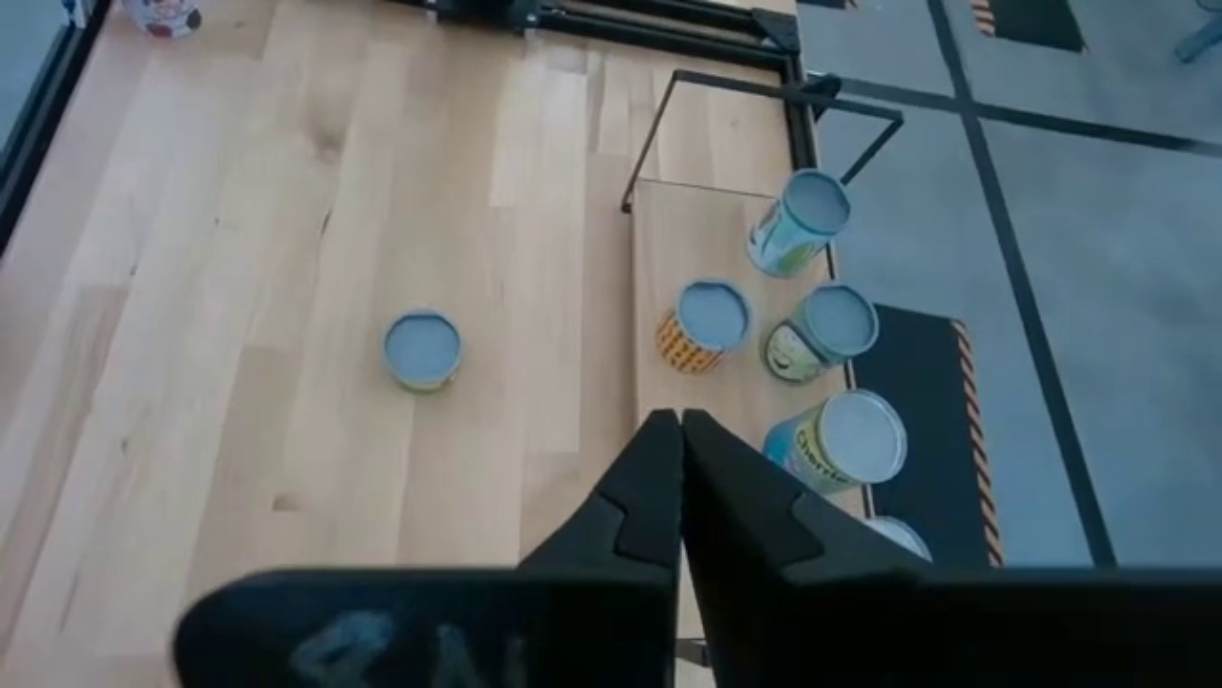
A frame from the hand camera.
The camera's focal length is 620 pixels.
breadth of the teal can at [804, 218] (millimeters)	57
the teal can at [804, 218] longest visible dimension (millimeters)	102
